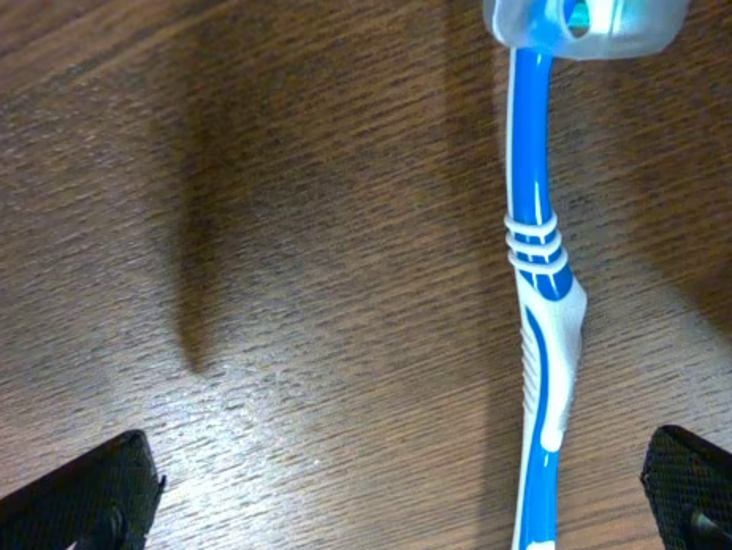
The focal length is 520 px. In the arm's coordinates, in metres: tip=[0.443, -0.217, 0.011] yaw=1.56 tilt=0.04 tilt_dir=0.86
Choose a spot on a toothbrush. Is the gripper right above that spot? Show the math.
Toothbrush: pixel (566, 21)
Where the gripper would land: (401, 397)
Error right in the image: about 0.018 m
Error up in the image: about 0.073 m
Image right, in the arm's axes = (cos(yaw), sin(yaw)) = (cos(1.56), sin(1.56)) = (0.011, 1.000)
Image up, in the arm's axes = (-sin(yaw), cos(yaw)) = (-1.000, 0.011)
Move = error right * image right + error up * image up = 0.018 * (0.011, 1.000) + 0.073 * (-1.000, 0.011) = (-0.073, 0.019) m
Goal = tip + move = (0.443, -0.217) + (-0.073, 0.019) = (0.370, -0.198) m
Distance to move = sqrt((-0.073)^2 + 0.019^2) = 0.075 m
Lined up (within 0.02 m)? 0.075 >= 0.02, so no
